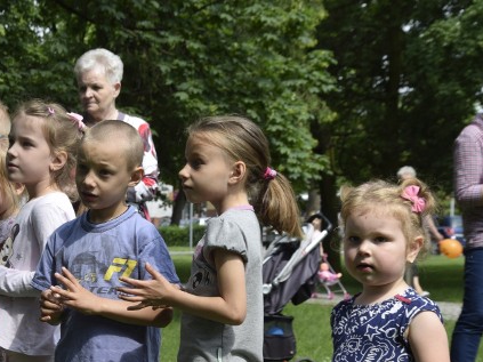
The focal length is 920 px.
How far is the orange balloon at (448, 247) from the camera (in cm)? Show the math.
Endpoints: (438, 248), (463, 248)
Physical span ≈ 30.7 cm
Apparent span = 463 - 438 = 25 px
Distance from the camera = focal length × physical span / apparent span = 920 × 30.7 / 25 = 1129.8 cm
